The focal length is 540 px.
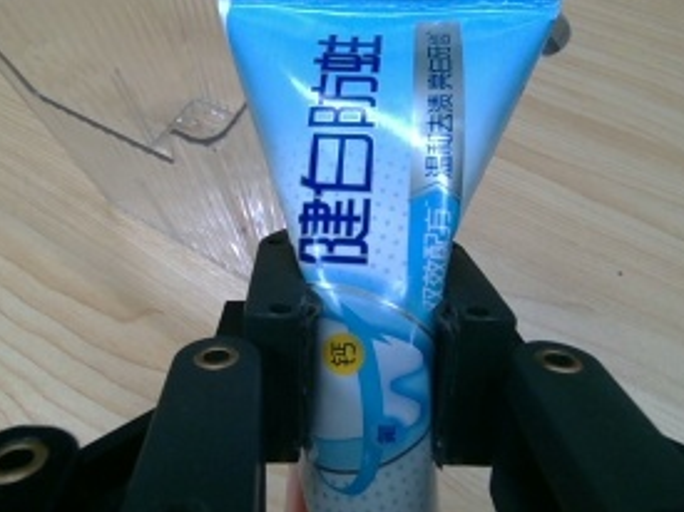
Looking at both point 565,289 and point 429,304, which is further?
point 565,289

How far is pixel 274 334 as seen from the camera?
7.7 cm

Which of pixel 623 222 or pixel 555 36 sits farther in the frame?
pixel 555 36

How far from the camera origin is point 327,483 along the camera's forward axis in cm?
8.6

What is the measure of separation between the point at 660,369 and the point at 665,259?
2.02 inches

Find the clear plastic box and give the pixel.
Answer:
(123,95)

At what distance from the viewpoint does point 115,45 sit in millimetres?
231

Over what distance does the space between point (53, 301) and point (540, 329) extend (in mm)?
217

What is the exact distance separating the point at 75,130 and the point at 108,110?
5.2cm

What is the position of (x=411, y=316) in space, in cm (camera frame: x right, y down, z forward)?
(1.0, 0.9, 8.3)

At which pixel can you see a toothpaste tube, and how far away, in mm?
[379,192], 83 mm

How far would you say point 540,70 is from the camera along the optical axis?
300 mm

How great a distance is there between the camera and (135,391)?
8.73 inches

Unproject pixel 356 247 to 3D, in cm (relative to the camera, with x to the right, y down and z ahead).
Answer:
(0.2, -0.1, 8.3)

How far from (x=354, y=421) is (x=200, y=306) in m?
0.169

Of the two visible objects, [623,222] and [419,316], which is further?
[623,222]

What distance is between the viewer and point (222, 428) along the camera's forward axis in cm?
5.9

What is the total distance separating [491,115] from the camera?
0.085m

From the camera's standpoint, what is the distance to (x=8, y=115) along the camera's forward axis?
296 mm
